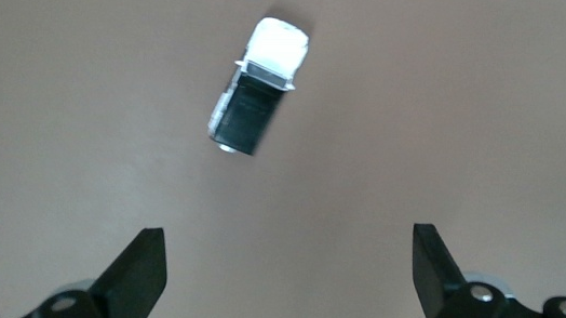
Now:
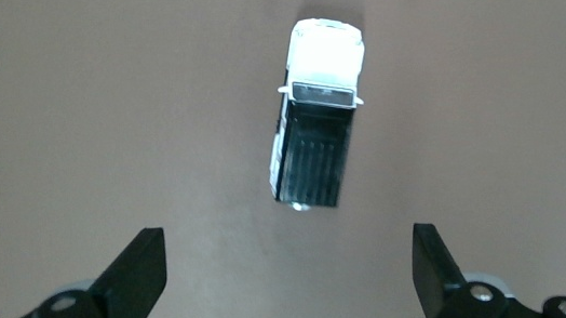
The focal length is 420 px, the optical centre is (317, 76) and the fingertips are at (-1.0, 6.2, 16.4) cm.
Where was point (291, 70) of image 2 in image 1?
[249, 51]
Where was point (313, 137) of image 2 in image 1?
[251, 102]
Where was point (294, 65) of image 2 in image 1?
[252, 48]
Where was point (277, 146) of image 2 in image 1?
[222, 101]
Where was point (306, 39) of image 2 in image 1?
[266, 32]
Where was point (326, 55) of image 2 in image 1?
[277, 48]
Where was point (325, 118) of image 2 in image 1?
[263, 92]
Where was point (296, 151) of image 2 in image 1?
[236, 109]
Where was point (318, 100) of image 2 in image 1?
[262, 77]
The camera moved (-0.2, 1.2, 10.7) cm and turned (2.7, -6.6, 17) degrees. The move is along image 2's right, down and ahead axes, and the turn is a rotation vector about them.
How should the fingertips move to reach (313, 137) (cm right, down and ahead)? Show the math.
Same point in image 1: (251, 102)
Lens distortion: small
Corrected for the turn = (251, 102) rotated by (-2.7, 6.6, -17) degrees = (312, 132)
Parallax in y = 132 − 137 = -5 px, too small to triangulate
Estimated depth ≈ 27.7 cm
Right of the camera = (x − centre x) × depth / focal length = (313 − 317) × 27.7 / 420 = -0.3 cm
Down from the camera = (y − centre y) × depth / focal length = (137 − 76) × 27.7 / 420 = 4.0 cm
From the fingertips = (right, down, depth) − fingertips = (-0.3, 4.0, 27.7) − (-1.0, 6.2, 16.4) = (0.7, -2.2, 11.3) cm
Between the fingers? no
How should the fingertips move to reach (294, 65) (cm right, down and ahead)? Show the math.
Same point in image 1: (252, 48)
Lens distortion: small, but the parallax is too slight for a reliable depth
Estimated depth ≈ 28.1 cm
Right of the camera = (x − centre x) × depth / focal length = (294 − 317) × 28.1 / 420 = -1.5 cm
Down from the camera = (y − centre y) × depth / focal length = (65 − 76) × 28.1 / 420 = -0.7 cm
From the fingertips = (right, down, depth) − fingertips = (-1.5, -0.7, 28.1) − (-1.0, 6.2, 16.4) = (-0.5, -6.9, 11.7) cm
Between the fingers? no
